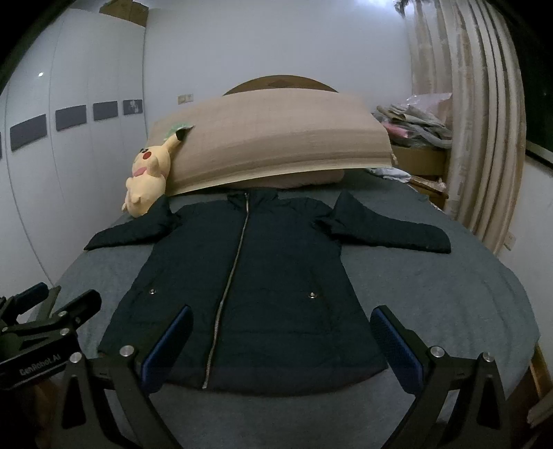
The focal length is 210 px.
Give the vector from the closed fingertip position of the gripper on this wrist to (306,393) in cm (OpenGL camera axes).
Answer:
(3.5, -16.2, -10.6)

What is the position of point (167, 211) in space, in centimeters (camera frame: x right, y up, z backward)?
(-37.2, 11.1, -62.8)

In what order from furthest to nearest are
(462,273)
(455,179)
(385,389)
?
(455,179) > (462,273) > (385,389)

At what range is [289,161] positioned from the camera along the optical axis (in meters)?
0.806

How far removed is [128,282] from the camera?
43.8 centimetres

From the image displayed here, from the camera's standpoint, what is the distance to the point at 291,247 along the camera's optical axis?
492 millimetres

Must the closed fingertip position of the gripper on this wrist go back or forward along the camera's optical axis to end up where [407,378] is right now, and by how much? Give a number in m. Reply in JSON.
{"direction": "back", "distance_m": 0.062}

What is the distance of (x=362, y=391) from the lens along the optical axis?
23.6 cm

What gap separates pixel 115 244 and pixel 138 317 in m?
0.421

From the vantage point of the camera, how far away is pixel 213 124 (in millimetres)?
821

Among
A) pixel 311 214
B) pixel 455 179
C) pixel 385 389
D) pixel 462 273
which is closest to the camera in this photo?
pixel 385 389

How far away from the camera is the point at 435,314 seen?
33.1 cm

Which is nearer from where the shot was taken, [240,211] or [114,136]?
[240,211]

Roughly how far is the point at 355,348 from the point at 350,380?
50 millimetres

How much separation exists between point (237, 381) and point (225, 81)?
2149mm

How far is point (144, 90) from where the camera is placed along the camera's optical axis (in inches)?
57.53

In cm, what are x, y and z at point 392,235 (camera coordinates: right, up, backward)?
(30.7, 2.6, -52.4)

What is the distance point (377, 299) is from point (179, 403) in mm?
394

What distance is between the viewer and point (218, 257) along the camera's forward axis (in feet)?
1.496

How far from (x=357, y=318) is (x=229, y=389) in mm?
224

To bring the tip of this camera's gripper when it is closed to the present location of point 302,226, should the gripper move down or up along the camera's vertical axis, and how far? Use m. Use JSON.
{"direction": "up", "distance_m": 0.088}

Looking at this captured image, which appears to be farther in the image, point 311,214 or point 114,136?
point 114,136

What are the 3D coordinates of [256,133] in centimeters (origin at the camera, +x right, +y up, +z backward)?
(-9.6, 45.4, -77.7)

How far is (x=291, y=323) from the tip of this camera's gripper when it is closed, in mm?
205

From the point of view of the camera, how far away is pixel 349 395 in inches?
9.16

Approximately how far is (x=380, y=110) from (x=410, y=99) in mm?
323

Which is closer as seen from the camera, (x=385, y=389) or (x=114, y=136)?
(x=385, y=389)
